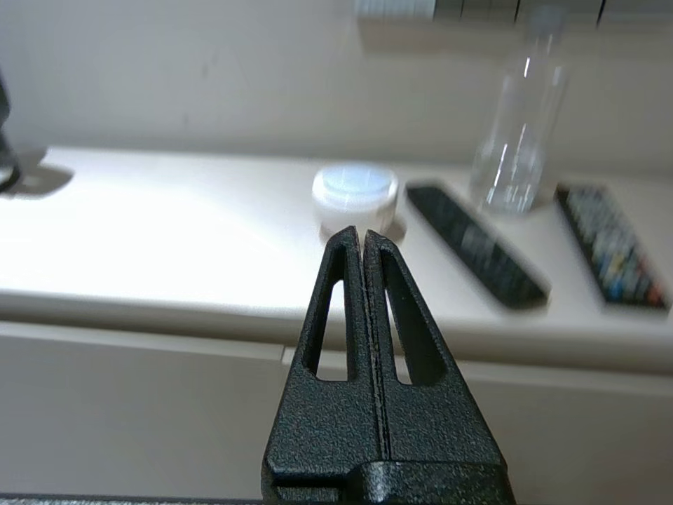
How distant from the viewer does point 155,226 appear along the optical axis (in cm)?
42.6

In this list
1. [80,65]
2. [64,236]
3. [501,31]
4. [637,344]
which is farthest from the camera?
[80,65]

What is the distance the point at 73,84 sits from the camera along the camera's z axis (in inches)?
23.48

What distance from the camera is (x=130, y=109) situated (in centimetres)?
60.8

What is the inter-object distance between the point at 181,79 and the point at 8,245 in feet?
0.965

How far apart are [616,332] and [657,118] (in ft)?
1.117

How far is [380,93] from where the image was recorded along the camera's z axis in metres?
0.562

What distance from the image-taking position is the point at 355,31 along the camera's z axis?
524 millimetres

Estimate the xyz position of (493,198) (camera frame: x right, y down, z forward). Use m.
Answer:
(0.162, -0.056, 0.476)

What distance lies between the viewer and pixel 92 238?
41.0 cm

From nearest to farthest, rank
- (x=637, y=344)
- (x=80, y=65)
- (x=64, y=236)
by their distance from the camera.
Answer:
1. (x=637, y=344)
2. (x=64, y=236)
3. (x=80, y=65)

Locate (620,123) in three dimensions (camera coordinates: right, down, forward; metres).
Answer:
(0.337, -0.153, 0.548)

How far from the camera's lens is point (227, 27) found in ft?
1.755

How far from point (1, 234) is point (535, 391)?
0.484 m

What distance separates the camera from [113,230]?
42.1 centimetres

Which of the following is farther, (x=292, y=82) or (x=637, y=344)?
(x=292, y=82)

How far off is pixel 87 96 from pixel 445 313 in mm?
554

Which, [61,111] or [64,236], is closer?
[64,236]

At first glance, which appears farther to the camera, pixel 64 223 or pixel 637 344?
pixel 64 223

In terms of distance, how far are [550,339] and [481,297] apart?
2.25 inches

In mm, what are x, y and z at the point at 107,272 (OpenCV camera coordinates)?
(-191, 17, 374)

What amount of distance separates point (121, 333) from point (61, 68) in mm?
417

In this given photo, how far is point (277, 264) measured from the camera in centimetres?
38.3
